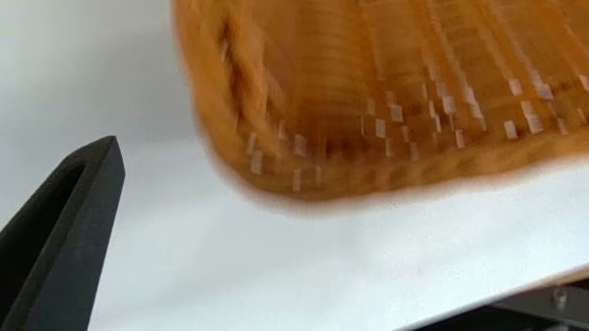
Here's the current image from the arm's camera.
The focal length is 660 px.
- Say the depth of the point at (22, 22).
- Maybe 20.7 cm.
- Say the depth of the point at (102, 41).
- Maybe 21.7 cm.
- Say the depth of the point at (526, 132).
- Maybe 17.5 cm.
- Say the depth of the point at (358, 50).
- Maybe 19.1 cm.
